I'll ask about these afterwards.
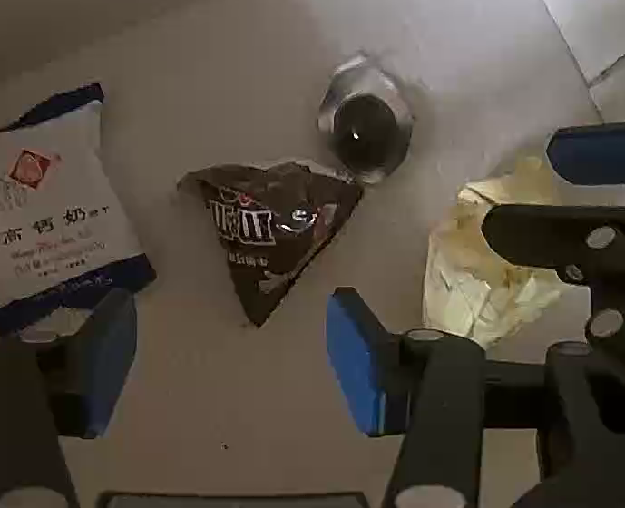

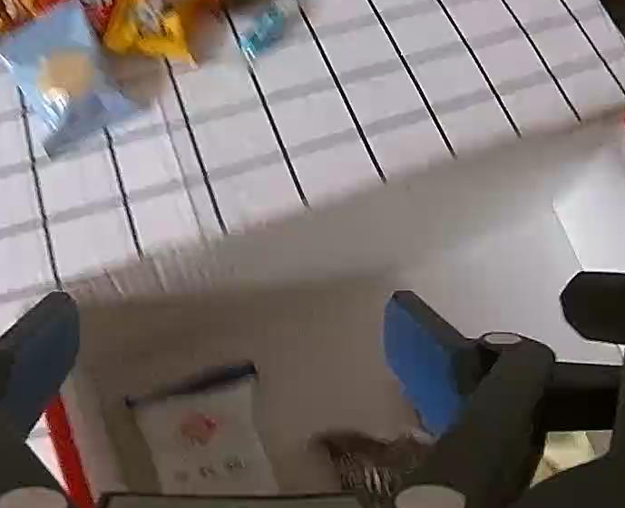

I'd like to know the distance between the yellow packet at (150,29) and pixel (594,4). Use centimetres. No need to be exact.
32 cm
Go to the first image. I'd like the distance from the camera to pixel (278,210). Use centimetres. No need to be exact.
23 cm
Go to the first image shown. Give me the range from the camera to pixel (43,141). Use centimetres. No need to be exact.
23 cm
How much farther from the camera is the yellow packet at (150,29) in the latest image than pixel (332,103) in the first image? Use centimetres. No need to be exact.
12 cm
